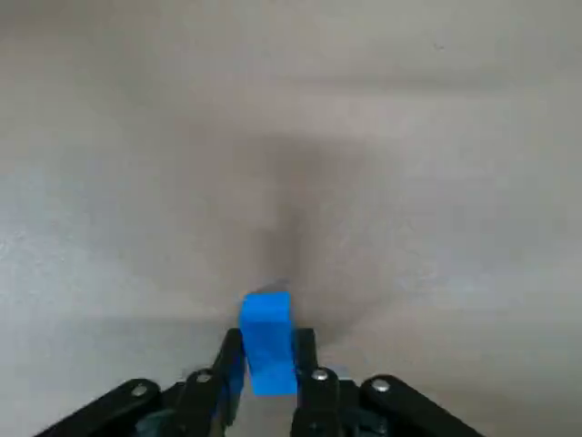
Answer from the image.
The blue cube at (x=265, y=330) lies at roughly 13 cm from the camera.
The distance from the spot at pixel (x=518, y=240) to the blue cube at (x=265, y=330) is 11 cm.
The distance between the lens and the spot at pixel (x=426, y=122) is 13 cm.
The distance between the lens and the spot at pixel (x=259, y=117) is 13 cm.
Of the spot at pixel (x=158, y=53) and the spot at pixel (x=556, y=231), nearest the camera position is the spot at pixel (x=158, y=53).
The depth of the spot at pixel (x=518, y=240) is 15 cm.
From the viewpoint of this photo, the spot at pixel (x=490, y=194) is 14 cm away.
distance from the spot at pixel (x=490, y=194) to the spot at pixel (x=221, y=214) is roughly 11 cm
